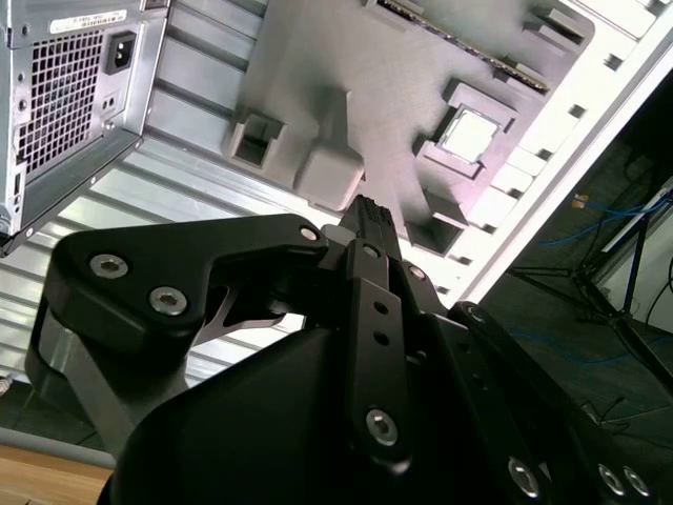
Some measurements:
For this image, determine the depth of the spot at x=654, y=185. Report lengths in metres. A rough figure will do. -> Approximately 1.24 metres.
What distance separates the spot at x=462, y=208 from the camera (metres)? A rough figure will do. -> Looks like 0.37 metres.
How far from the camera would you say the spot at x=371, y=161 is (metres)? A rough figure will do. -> Roughly 0.35 metres from the viewpoint.
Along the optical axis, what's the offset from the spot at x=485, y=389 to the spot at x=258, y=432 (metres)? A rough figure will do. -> Roughly -0.02 metres.
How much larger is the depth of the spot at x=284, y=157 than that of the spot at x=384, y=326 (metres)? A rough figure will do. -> The gap is 0.26 metres.
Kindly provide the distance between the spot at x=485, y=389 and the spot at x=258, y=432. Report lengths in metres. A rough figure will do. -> It comes to 0.05 metres.
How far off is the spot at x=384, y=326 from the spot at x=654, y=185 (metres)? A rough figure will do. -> They're about 1.50 metres apart.
